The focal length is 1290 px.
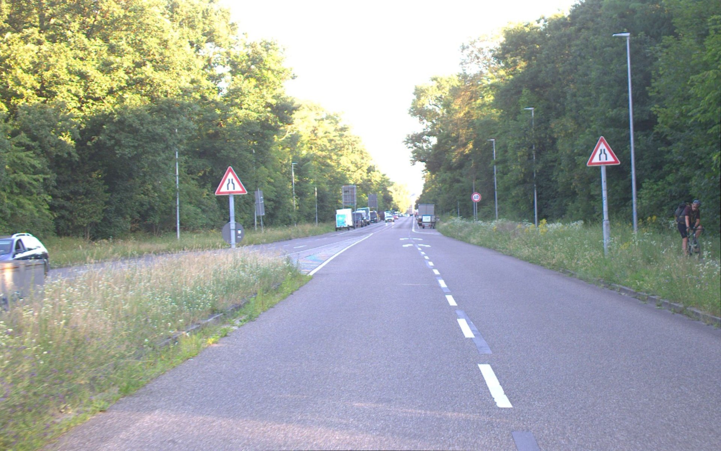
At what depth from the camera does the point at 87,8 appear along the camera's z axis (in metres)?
74.3

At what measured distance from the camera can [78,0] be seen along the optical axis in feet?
260

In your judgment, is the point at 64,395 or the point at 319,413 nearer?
the point at 64,395

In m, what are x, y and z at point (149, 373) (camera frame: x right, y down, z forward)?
(-1.79, 1.30, 11.08)

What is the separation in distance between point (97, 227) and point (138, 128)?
726cm

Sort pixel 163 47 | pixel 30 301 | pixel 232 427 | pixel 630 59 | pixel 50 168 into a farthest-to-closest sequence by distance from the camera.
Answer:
1. pixel 163 47
2. pixel 50 168
3. pixel 630 59
4. pixel 30 301
5. pixel 232 427

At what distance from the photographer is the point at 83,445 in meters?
8.58

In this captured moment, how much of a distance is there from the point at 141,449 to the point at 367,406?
7.91ft

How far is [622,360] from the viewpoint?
45.9 ft

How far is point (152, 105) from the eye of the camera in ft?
248

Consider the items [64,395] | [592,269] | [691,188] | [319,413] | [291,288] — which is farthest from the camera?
[691,188]

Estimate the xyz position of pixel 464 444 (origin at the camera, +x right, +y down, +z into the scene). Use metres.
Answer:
(0.72, 1.50, 8.69)

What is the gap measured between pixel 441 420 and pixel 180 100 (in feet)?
218

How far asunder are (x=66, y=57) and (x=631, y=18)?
103 feet

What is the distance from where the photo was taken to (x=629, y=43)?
52320 millimetres

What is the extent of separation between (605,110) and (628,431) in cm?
4943

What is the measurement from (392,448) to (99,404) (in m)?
2.62

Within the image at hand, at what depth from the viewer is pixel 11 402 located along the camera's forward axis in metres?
7.25

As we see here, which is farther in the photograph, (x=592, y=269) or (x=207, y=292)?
(x=592, y=269)

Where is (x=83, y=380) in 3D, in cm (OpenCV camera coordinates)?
(-190, 110, 891)

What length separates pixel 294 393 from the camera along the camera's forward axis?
1108 centimetres

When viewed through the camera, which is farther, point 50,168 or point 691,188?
point 50,168

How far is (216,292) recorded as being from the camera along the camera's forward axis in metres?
19.6
